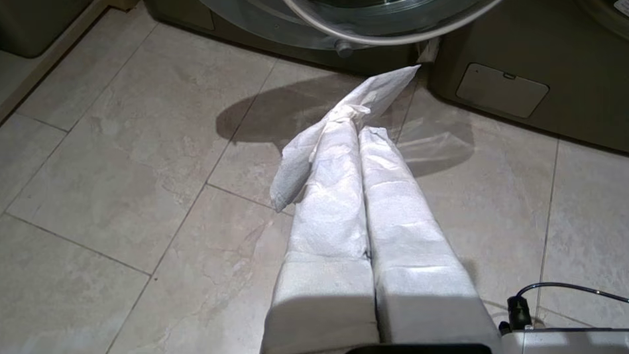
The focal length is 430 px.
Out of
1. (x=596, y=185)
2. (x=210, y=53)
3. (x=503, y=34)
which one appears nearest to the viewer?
(x=503, y=34)

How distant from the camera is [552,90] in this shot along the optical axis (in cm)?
87.0

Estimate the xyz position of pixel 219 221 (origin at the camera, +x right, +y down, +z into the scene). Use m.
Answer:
(-0.194, 0.092, 0.900)

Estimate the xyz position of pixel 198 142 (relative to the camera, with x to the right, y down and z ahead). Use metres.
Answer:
(-0.261, -0.078, 0.982)

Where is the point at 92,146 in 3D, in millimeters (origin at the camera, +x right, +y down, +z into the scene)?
(-498, -68, 975)

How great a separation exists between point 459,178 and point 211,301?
0.572 metres

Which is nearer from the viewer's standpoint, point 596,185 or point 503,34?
point 503,34

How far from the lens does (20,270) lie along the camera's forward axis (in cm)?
85.4

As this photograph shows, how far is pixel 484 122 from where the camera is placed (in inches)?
39.70

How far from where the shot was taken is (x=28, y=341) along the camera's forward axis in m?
0.799

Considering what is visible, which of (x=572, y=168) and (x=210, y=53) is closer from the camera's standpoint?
(x=572, y=168)

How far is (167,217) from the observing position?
0.903 metres

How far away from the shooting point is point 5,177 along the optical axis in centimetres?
94.2

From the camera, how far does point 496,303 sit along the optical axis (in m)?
0.826

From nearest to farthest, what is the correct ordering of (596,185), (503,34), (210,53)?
(503,34), (596,185), (210,53)

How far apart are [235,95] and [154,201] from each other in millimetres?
312

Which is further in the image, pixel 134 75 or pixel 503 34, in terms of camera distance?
pixel 134 75

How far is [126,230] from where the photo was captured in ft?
2.922

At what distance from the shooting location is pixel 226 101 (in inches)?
40.68

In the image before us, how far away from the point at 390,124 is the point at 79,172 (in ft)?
2.304

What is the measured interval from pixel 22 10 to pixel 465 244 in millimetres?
1060

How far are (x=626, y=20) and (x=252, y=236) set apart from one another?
777 millimetres

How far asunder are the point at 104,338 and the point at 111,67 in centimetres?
64.4
